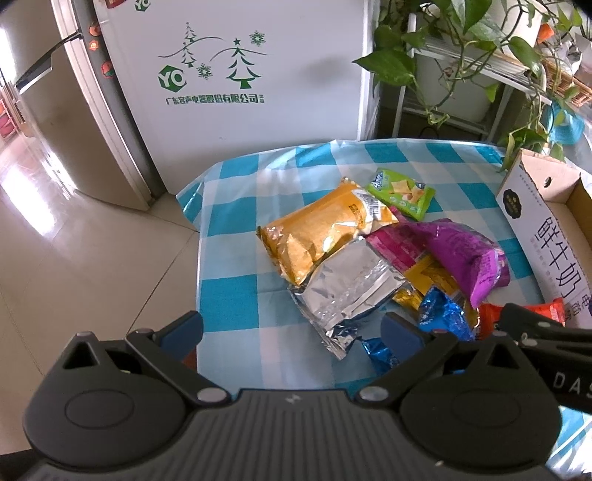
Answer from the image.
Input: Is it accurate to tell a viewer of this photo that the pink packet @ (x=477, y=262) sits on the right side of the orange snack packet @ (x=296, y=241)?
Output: yes
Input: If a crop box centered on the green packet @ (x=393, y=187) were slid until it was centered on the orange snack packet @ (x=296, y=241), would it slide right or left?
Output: left
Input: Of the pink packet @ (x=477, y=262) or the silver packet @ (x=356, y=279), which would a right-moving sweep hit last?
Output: the pink packet
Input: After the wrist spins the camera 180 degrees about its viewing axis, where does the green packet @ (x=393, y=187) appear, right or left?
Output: left
